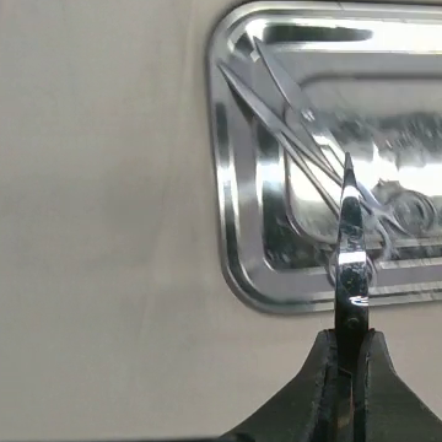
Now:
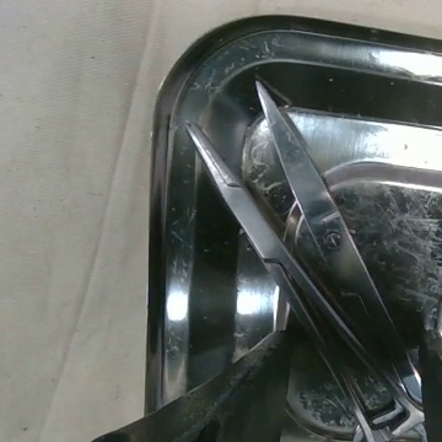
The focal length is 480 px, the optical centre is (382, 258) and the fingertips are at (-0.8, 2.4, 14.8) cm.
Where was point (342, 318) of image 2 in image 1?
[323, 163]
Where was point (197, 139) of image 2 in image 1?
[226, 72]
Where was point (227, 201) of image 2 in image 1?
[248, 102]
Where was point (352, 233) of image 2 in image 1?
[319, 112]
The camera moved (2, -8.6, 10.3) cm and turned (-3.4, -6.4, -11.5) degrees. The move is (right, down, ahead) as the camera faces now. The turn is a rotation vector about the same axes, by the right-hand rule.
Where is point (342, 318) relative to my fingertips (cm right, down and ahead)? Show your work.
Same point in image 1: (323, 163)
Lens distortion: small
Corrected for the turn = (323, 163) rotated by (3.4, 6.4, 11.5) degrees = (399, 129)
Shift in y = 129 - 318 = -189 px
Pixels from centre = 129 - 258 = -129 px
Depth = (focal length × move down - pixels from centre × move ahead) / shift = (480 × (-8.6) - (-129) × 10.3) / (-189) = (-4128 - (-1328.7)) / (-189) = -2799.3 / (-189) = 14.8 cm
Right of the camera = (x - centre x) × depth / focal length = (342 - 382) × 14.8 / 480 = -1.2 cm
Down from the camera = (y - centre y) × depth / focal length = (318 - 258) × 14.8 / 480 = 1.9 cm
From the fingertips = (right, down, depth) - fingertips = (-1.2, 1.9, 14.8) - (-0.8, 2.4, 14.8) = (-0.4, -0.5, 0.0) cm
Would closing now pinch that exact spot? yes
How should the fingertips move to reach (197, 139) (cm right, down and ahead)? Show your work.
Same point in image 1: (226, 72)
Lens distortion: small
Corrected for the turn = (226, 72) rotated by (3.4, 6.4, 11.5) degrees = (322, 21)
Shift in x = 322 - 197 = 125 px
Pixels from centre = 322 - 382 = -60 px
Depth = (focal length × move right - pixels from centre × move ahead) / shift = (480 × 2 - (-60) × 10.3) / 125 = (960 - (-618)) / 125 = 1578 / 125 = 12.6 cm
Right of the camera = (x - centre x) × depth / focal length = (197 - 382) × 12.6 / 480 = -4.9 cm
Down from the camera = (y - centre y) × depth / focal length = (139 - 258) × 12.6 / 480 = -3.1 cm
From the fingertips = (right, down, depth) - fingertips = (-4.9, -3.1, 12.6) - (-0.8, 2.4, 14.8) = (-4.1, -5.5, -2.2) cm
Would closing now pinch that exact spot? no
